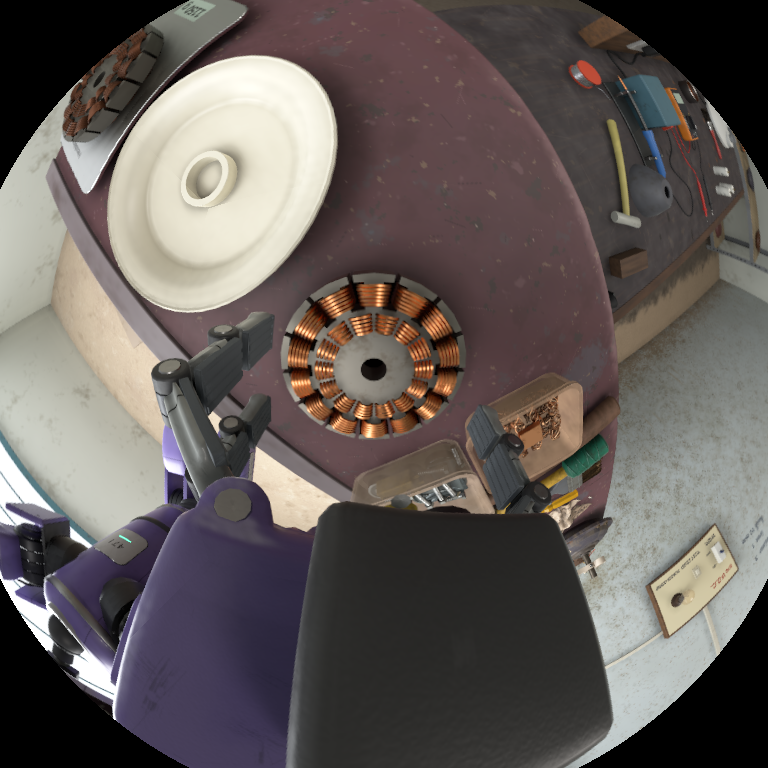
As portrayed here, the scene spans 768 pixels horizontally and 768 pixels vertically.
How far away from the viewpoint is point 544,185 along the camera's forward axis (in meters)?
0.128

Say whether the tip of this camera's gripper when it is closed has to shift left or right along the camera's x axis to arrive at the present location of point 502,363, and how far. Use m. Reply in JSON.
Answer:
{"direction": "right", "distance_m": 0.107}

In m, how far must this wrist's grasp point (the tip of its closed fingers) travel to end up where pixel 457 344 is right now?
0.067

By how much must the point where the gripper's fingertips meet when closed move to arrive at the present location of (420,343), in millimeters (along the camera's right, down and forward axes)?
(29, -33, 11)

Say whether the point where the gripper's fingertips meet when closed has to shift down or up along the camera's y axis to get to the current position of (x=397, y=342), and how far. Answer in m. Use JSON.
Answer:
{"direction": "up", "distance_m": 0.034}

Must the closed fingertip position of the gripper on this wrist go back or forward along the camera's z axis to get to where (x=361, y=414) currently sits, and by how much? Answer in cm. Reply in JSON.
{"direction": "forward", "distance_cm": 3.6}

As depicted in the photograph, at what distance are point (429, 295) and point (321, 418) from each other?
11.7 centimetres

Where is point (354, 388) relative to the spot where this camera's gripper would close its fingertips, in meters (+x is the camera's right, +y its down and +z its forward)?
(-0.016, -0.004, 0.030)

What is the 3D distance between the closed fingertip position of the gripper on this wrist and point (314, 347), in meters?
0.056

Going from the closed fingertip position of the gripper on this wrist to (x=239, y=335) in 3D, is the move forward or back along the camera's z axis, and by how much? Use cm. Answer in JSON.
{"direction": "back", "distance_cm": 5.0}

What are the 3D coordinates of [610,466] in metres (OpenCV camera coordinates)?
(0.410, 0.149, 0.327)

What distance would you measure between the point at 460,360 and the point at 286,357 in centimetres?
12.0

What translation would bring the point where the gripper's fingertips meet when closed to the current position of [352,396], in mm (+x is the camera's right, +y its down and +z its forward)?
(-18, 2, 33)

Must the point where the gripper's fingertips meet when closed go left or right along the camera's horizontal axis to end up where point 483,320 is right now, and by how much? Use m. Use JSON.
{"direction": "right", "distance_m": 0.082}

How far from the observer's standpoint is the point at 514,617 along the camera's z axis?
0.015 metres

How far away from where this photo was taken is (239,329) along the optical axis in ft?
0.335

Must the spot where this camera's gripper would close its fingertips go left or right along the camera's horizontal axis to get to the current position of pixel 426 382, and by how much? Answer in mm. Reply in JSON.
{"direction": "right", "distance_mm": 35}

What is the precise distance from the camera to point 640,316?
1044mm

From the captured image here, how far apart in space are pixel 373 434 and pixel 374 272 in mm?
120

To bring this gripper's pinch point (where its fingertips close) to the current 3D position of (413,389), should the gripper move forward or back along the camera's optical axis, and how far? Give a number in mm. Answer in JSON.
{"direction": "forward", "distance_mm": 27}
